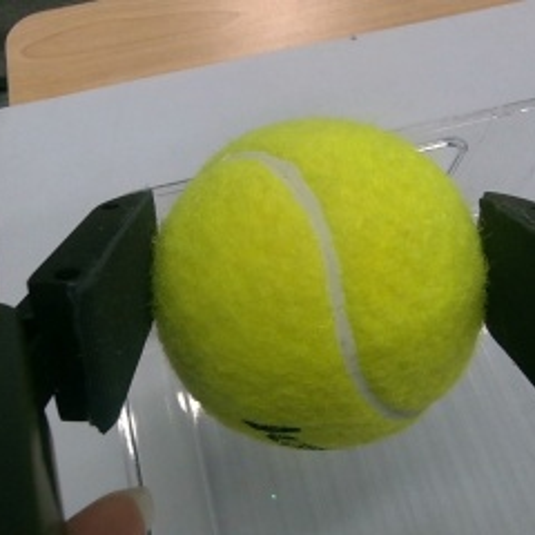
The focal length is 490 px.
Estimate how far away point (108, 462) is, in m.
0.176
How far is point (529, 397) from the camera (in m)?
0.188
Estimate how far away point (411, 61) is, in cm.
26.6
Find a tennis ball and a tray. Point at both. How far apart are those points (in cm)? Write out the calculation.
Tennis ball: at (319, 266), depth ≈ 6.4 cm
Tray: at (495, 469), depth ≈ 17.7 cm
Difference across the image ≈ 10.4 cm
Depth difference = 17.7 - 6.4 = 11.3 cm
Distance = sqrt(difference across the image^2 + depth difference^2) = sqrt(10.4^2 + 11.3^2) = 15.4 cm
